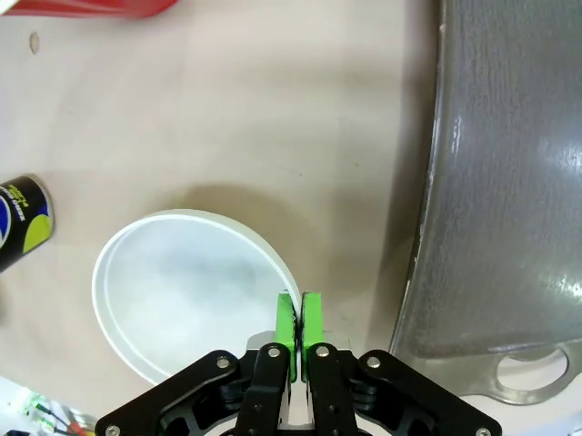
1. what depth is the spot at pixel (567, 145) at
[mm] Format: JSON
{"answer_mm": 150}
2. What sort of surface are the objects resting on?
A plain, pale beige surface
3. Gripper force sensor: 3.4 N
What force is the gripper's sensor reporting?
The gripper's sensor is reporting a force of 3.4 N.
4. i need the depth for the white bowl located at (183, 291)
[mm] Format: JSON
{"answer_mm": 180}
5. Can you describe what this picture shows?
A black gripper with green fingertips is at the rim of a white bowl on a pale surface, with a grey tray to the right, a dark can-like cylinder at the left and part of a red object at the top.
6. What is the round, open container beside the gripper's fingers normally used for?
Holding food or liquid
